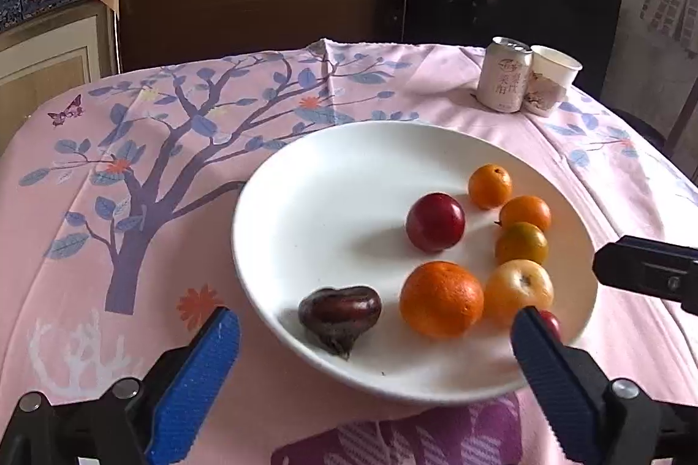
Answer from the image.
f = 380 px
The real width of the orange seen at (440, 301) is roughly 44 mm.
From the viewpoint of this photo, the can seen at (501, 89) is 449 mm away.
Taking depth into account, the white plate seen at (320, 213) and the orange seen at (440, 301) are 126 mm apart.
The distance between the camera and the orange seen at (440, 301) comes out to 190 mm.
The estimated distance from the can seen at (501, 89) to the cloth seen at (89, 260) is 483 mm.
